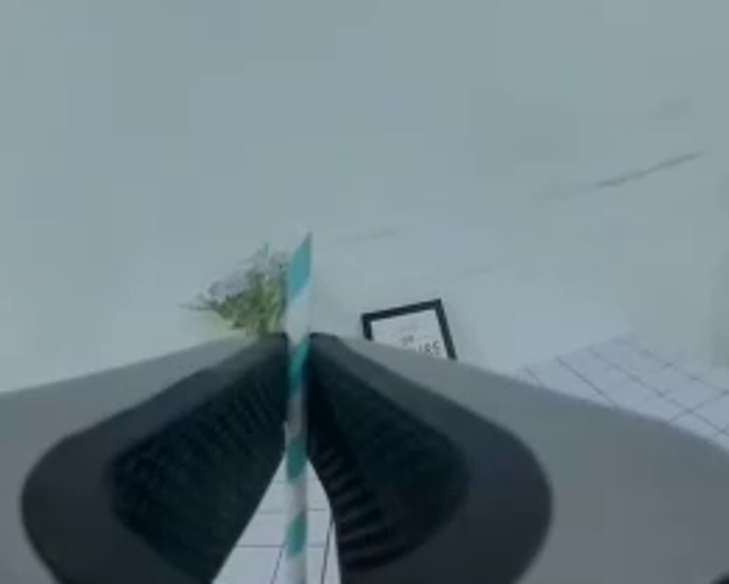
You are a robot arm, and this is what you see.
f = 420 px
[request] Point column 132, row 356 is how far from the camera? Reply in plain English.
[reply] From where the picture was taken, point column 132, row 356 is about 864 millimetres away.
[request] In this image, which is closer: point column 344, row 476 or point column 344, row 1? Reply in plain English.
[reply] Of point column 344, row 1 and point column 344, row 476, the one nearer the lens is point column 344, row 476.
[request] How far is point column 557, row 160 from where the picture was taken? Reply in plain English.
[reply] The distance between the lens and point column 557, row 160 is 814 millimetres.
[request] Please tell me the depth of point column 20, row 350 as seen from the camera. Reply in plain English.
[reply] The estimated depth of point column 20, row 350 from the camera is 863 millimetres.
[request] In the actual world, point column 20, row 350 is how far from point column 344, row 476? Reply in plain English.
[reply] Point column 20, row 350 and point column 344, row 476 are 1108 millimetres apart.
